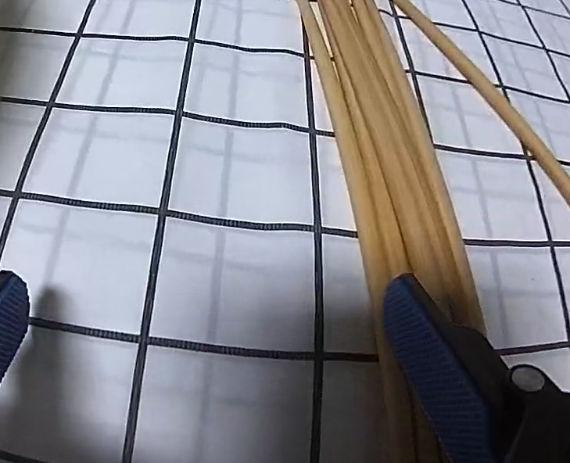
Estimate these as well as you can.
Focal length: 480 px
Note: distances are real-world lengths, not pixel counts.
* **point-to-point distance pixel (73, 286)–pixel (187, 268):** 3.2 centimetres
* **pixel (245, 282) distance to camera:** 13.5 centimetres
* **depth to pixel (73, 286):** 12.3 centimetres
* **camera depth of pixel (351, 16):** 19.5 centimetres
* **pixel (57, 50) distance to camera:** 16.1 centimetres
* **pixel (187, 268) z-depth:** 13.3 centimetres
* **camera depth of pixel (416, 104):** 17.6 centimetres
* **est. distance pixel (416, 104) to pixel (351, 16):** 5.3 centimetres
